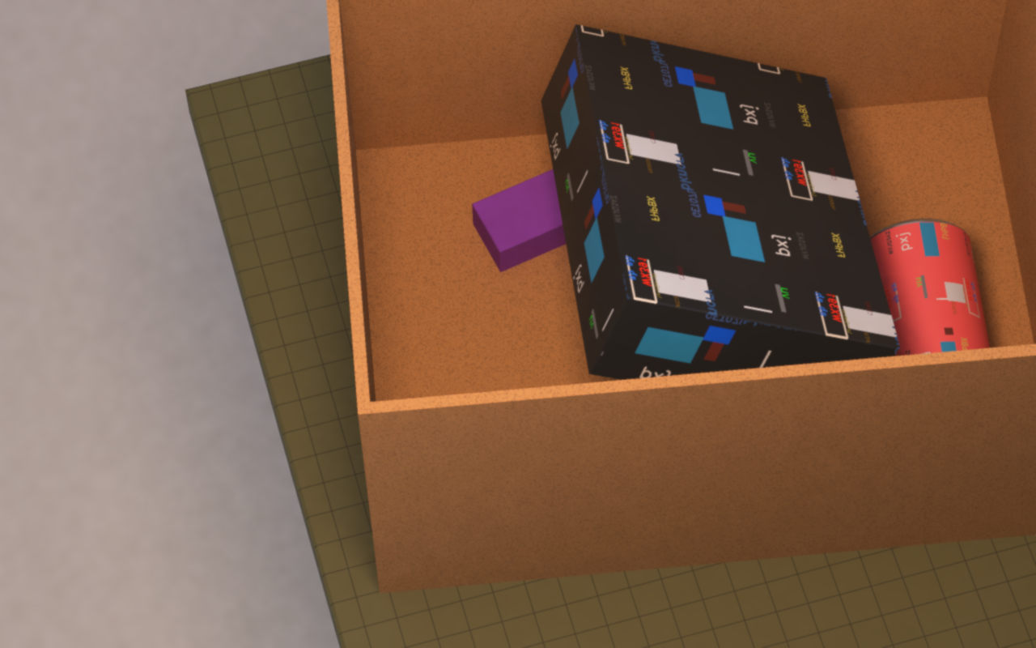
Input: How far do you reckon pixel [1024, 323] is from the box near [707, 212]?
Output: 25 centimetres
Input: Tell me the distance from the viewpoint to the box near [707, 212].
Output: 180 centimetres
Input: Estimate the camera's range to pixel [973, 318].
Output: 188 centimetres
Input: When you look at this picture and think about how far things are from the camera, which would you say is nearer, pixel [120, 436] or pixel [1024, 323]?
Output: Pixel [1024, 323]
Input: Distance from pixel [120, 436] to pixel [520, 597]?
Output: 100 centimetres
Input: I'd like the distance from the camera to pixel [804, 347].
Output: 177 centimetres
